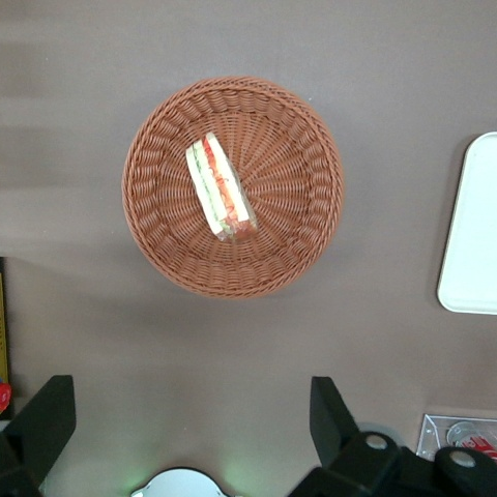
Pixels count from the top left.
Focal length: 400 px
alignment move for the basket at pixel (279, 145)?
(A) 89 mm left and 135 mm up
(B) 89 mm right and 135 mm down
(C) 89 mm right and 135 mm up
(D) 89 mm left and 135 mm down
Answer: (C)
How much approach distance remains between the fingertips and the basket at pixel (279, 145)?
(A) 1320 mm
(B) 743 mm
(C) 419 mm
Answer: (C)
